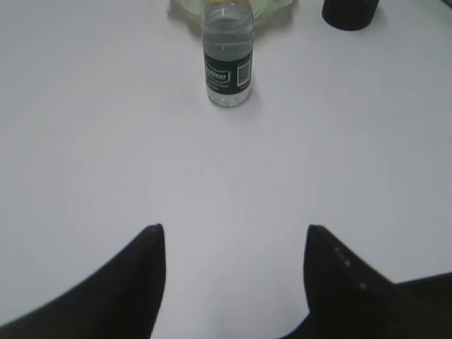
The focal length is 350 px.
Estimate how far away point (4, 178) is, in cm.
39.1
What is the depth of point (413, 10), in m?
0.563
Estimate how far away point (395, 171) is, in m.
0.396
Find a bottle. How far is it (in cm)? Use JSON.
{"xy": [228, 21], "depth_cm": 35.5}
